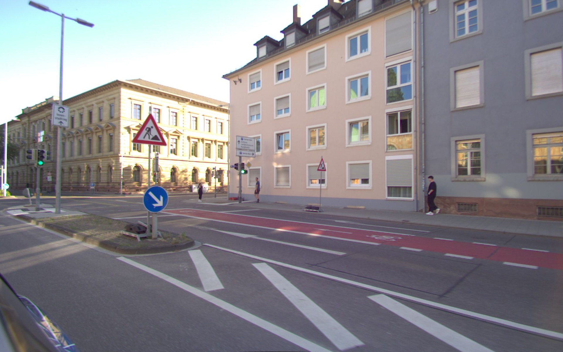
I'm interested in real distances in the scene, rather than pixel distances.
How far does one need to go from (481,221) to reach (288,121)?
45.5 ft

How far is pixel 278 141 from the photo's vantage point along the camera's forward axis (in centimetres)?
2308

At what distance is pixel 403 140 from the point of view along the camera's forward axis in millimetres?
16383

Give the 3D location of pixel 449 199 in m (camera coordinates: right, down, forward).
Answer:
(8.56, 1.17, 14.56)

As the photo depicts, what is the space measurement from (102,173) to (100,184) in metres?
1.85

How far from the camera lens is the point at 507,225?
10842 millimetres

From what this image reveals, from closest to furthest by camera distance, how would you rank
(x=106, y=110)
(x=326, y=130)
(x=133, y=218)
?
(x=133, y=218)
(x=326, y=130)
(x=106, y=110)

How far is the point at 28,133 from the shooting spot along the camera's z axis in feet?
207

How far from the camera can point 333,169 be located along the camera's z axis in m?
19.3

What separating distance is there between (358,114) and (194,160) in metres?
40.8

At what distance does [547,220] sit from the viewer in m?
11.7

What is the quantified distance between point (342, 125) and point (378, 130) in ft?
8.27

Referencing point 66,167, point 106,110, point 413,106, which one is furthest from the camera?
point 66,167

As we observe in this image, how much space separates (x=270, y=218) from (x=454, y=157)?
31.4 feet

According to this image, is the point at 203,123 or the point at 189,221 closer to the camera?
the point at 189,221

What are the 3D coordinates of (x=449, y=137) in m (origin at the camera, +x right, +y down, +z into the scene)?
(8.60, -1.81, 14.62)

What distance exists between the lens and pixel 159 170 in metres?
48.3

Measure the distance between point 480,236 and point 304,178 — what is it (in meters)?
13.0

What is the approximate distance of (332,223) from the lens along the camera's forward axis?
1148 centimetres

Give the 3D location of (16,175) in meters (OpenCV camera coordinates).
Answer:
(-61.55, 0.12, 69.19)

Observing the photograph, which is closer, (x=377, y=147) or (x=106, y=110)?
(x=377, y=147)

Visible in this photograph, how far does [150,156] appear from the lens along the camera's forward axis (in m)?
46.9
